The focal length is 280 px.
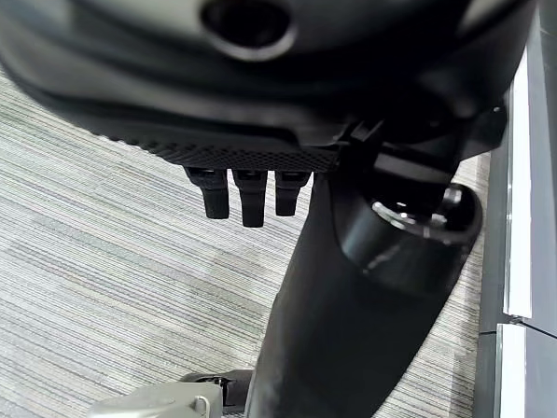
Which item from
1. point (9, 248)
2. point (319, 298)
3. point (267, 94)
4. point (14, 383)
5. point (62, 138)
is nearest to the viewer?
point (267, 94)

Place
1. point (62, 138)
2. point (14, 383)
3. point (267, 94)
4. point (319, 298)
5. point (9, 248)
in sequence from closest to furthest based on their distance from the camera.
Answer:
point (267, 94)
point (319, 298)
point (14, 383)
point (9, 248)
point (62, 138)

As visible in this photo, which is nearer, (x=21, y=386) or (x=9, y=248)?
(x=21, y=386)

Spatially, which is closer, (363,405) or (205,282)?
(363,405)

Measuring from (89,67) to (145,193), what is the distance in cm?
66.5

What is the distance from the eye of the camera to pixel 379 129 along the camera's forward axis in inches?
2.73

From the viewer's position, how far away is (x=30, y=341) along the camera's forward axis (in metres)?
0.515

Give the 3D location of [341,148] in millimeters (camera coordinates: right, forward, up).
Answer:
(18, 81, 17)

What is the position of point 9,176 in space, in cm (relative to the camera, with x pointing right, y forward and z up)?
(-58.3, 63.1, 6.9)

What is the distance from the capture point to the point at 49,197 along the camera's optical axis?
62.5 centimetres

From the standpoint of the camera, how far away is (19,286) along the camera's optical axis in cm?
54.8

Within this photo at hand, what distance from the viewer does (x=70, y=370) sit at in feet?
1.662

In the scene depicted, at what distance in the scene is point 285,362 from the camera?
0.103 metres

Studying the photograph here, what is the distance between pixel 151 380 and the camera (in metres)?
0.516

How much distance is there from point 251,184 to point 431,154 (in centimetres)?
8.9

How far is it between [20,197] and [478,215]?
0.810 meters

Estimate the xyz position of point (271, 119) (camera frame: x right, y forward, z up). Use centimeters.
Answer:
(-0.1, 6.2, 1.9)

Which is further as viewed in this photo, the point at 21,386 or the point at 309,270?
the point at 21,386

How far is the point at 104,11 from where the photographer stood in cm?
4.5

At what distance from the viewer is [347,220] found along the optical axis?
0.080m

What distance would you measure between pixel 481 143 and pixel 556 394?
25.57 inches

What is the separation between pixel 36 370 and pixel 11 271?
7.79 inches

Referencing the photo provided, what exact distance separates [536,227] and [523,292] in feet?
0.495
